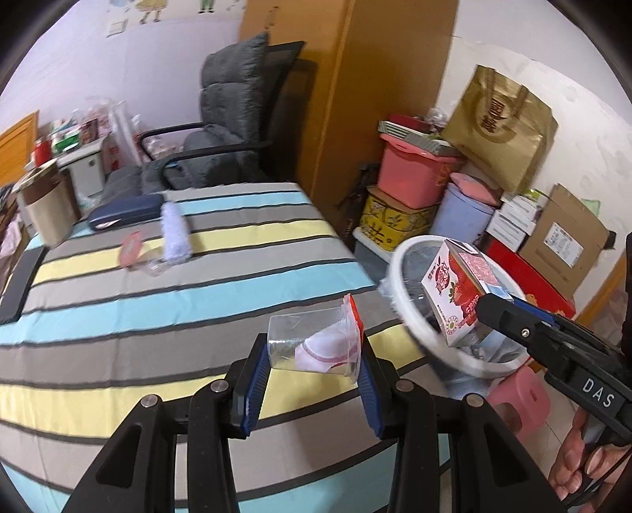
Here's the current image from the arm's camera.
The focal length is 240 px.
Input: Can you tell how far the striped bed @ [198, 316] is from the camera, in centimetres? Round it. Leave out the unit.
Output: 21
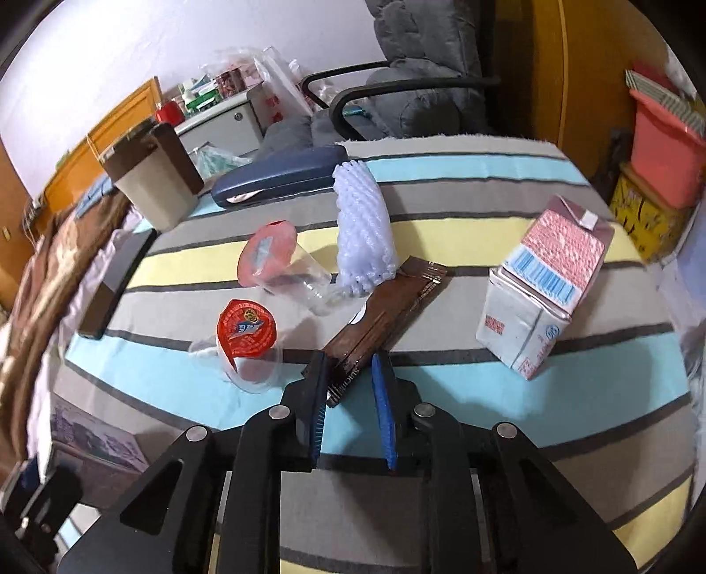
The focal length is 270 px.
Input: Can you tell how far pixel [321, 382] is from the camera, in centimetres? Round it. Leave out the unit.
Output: 10
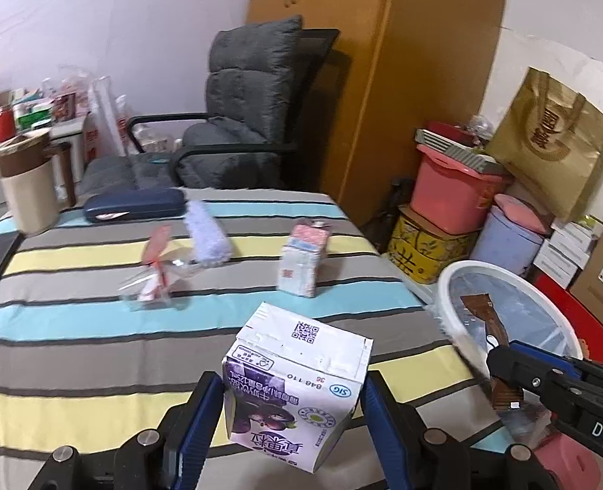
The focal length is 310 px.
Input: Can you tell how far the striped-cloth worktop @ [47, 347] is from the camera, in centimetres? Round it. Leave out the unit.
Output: 18
